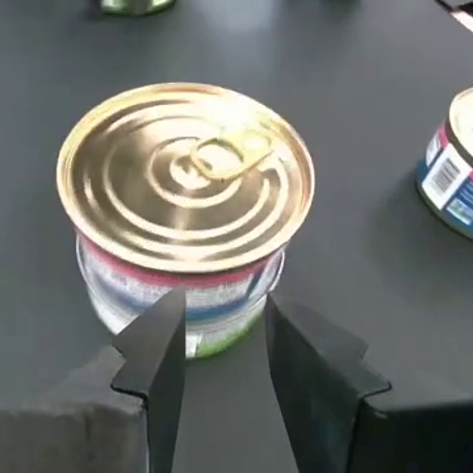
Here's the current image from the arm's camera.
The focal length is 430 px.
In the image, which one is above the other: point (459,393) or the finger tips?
The finger tips.
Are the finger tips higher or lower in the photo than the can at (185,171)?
Lower.
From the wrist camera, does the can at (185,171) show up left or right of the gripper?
Left.
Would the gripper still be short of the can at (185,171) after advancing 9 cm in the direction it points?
No.
